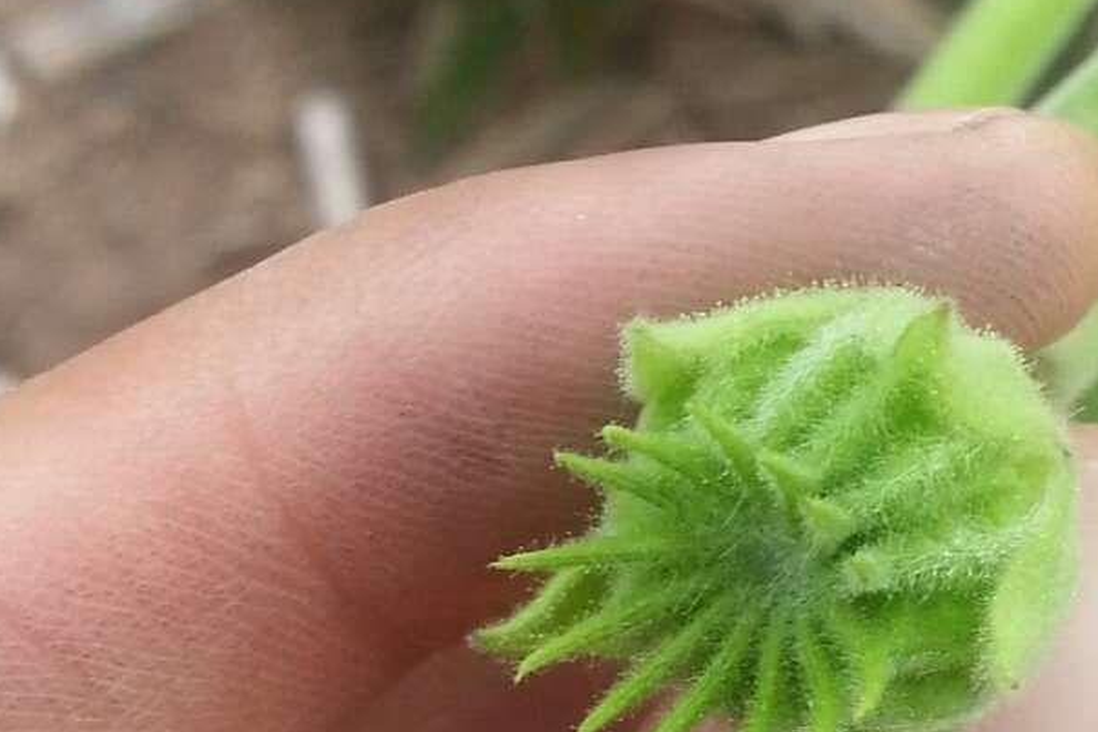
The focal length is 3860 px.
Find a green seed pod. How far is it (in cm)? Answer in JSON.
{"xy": [814, 545], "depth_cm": 11.0}
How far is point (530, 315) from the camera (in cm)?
14.2
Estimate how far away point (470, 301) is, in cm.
14.2
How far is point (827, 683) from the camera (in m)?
0.11
